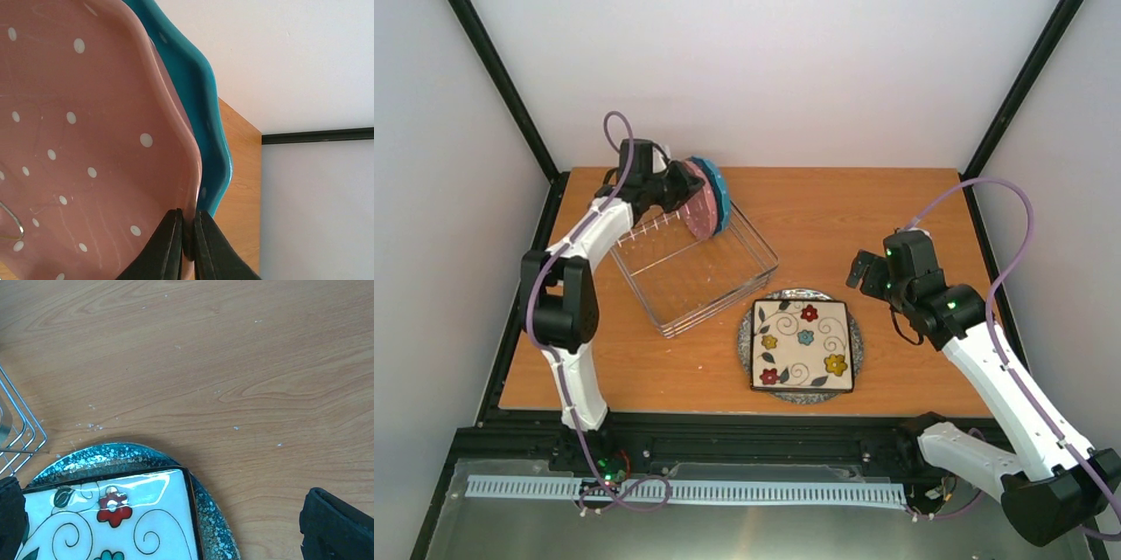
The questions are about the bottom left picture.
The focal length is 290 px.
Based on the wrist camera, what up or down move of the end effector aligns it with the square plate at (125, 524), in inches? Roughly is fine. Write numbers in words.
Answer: down: seven inches
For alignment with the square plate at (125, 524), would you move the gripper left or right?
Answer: left
